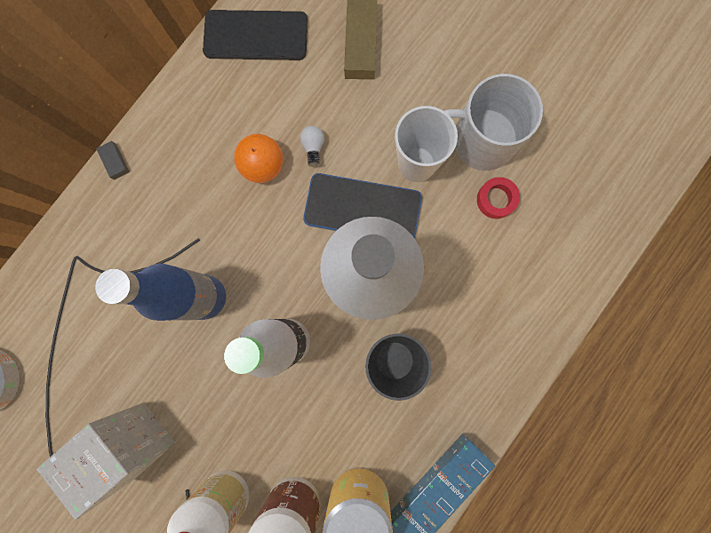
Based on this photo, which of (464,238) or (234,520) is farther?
(464,238)

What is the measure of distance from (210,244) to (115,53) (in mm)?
537

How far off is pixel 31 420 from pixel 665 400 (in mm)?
1541

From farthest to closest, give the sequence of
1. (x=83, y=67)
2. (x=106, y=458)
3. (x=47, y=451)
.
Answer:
(x=83, y=67)
(x=47, y=451)
(x=106, y=458)

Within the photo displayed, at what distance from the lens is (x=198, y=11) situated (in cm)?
104.4

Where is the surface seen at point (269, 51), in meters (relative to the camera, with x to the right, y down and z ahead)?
(-0.119, -0.299, 0.666)

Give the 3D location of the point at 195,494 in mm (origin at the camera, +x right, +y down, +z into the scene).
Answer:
(-179, 256, 538)

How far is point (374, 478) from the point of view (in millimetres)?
587

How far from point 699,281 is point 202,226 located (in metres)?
1.459

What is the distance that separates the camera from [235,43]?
2.194ft

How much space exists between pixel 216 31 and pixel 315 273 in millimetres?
368

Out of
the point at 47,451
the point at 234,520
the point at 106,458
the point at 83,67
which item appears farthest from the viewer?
the point at 83,67

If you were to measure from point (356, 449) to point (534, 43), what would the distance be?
602mm

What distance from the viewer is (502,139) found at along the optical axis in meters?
0.650

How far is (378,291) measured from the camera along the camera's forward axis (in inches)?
14.34

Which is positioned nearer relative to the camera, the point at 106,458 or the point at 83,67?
the point at 106,458

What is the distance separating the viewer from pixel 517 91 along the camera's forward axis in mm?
586

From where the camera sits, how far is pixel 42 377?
2.083 ft

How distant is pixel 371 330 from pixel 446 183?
8.78 inches

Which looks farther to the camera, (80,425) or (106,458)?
(80,425)

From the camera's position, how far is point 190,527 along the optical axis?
48.5 cm

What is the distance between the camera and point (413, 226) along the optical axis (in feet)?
2.085

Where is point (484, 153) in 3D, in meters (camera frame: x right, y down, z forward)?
(0.159, -0.140, 0.590)
